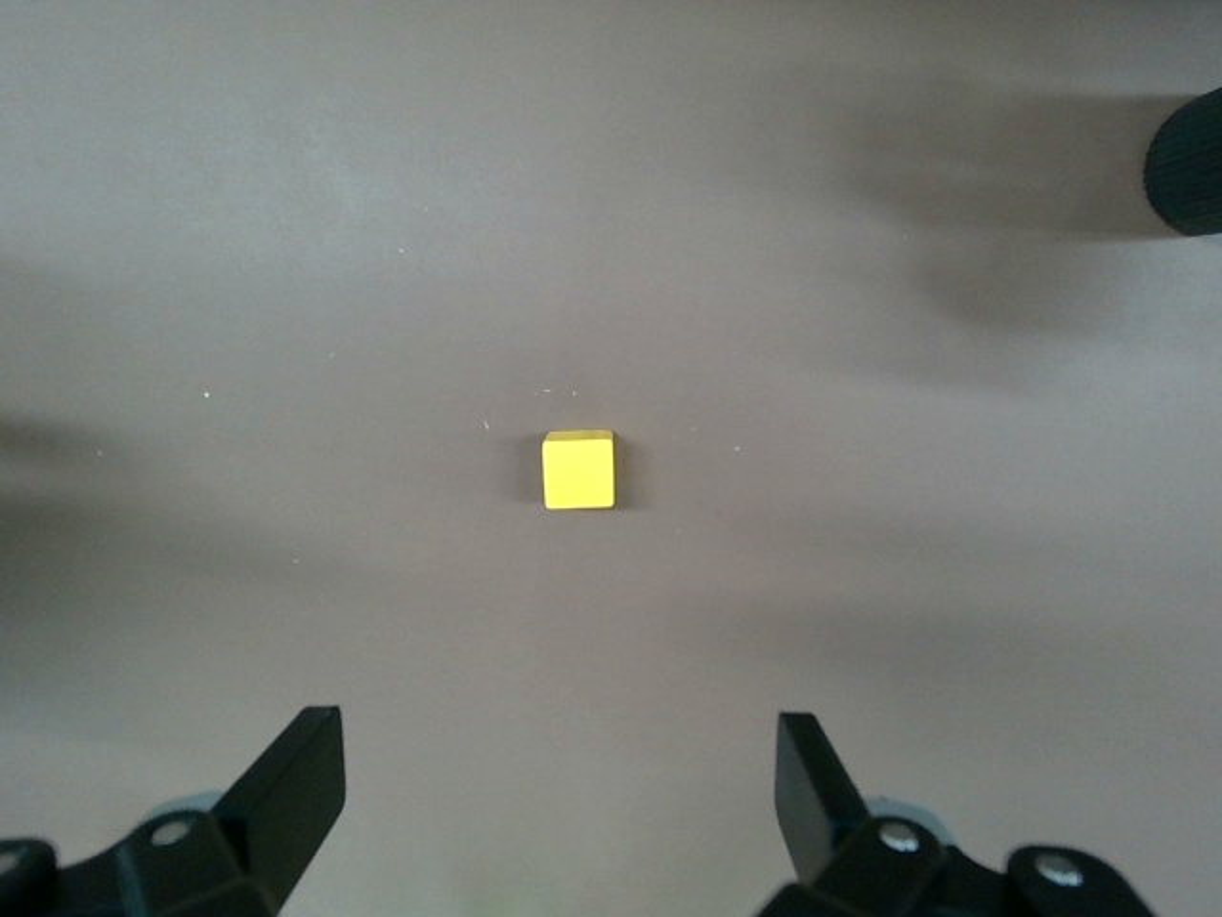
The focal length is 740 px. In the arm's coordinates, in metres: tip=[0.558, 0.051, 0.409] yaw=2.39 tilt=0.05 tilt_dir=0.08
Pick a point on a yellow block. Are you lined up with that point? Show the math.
Yellow block: at (579, 470)
Spot straight below the gripper: (613, 467)
Gap right in the picture ~ -0.023 m
Gap up in the picture ~ -0.003 m
Picture right, in the arm's axes = (cos(yaw), sin(yaw)) = (cos(2.39), sin(2.39)) = (-0.731, 0.683)
Picture up, in the arm's axes = (-sin(yaw), cos(yaw)) = (-0.683, -0.731)
Move = gap right * picture right + gap up * picture up = -0.023 * (-0.731, 0.683) + (-0.003) * (-0.683, -0.731) = (0.019, -0.014) m
Target = tip + move = (0.558, 0.051) + (0.019, -0.014) = (0.577, 0.037) m
Distance to move = sqrt(0.019**2 + (-0.014)**2) = 0.024 m
Lined up (within 0.02 m)? 0.024 >= 0.02, so no
